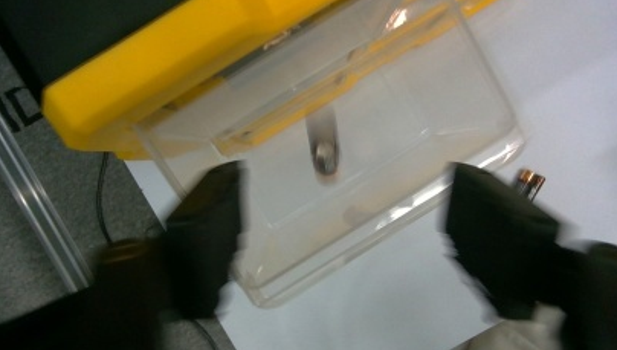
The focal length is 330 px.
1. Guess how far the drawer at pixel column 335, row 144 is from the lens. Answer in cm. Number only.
40.6
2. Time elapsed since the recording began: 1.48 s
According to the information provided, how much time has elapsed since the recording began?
1.48 s
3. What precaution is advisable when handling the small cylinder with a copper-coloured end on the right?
Keep its ends away from loose metal.
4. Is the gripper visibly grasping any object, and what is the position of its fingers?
No object is clearly grasped; the dark fingers are spread apart at the lower left and right.
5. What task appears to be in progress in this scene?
A small item appears to be being dropped or placed into a clear plastic container.
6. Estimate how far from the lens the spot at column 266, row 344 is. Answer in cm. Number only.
42.9
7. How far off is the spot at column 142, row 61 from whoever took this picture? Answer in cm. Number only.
9.5
